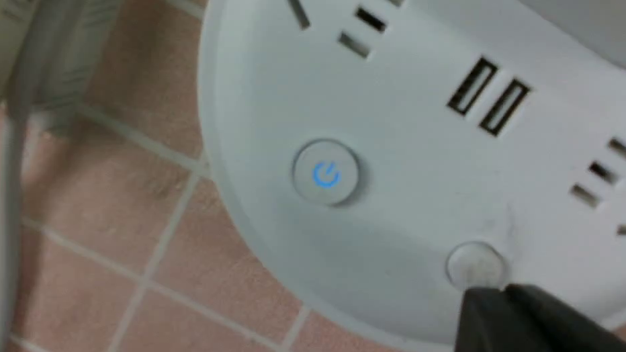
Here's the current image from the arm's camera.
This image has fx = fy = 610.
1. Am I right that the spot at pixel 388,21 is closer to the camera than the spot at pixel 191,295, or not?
Yes
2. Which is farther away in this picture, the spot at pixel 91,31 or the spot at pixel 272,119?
The spot at pixel 91,31
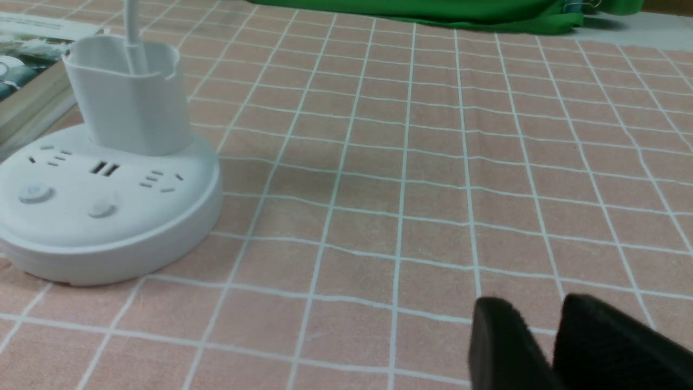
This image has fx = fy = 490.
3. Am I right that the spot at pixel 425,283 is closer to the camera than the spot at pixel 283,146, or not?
Yes
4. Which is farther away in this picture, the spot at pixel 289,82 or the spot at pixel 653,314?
The spot at pixel 289,82
